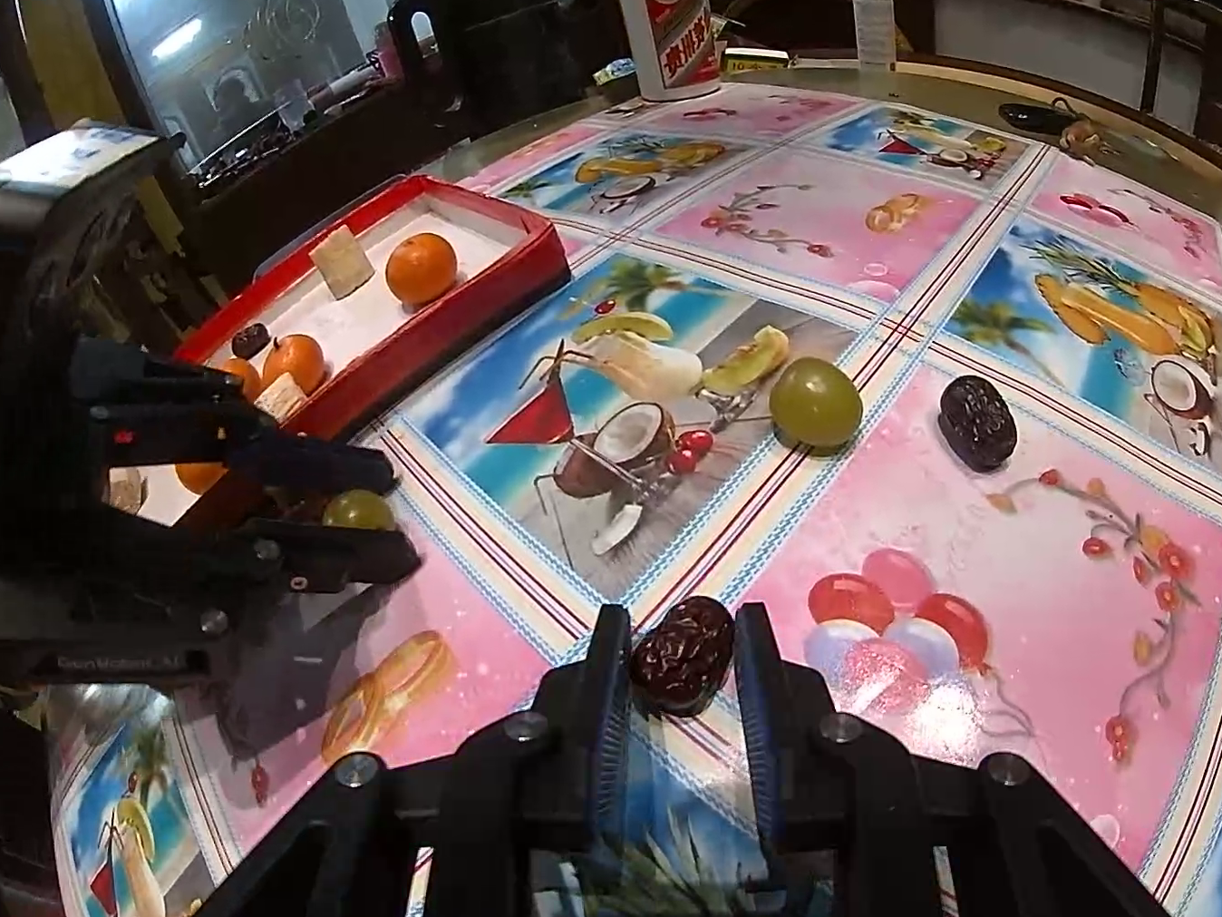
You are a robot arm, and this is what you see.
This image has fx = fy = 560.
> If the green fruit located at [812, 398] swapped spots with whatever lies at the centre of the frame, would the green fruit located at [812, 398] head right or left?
left
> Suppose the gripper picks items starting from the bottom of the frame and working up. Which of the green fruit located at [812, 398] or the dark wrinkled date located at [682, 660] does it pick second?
the green fruit
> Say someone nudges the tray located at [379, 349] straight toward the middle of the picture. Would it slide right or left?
right
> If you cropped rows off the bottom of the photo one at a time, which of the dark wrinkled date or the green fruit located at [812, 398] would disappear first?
the dark wrinkled date
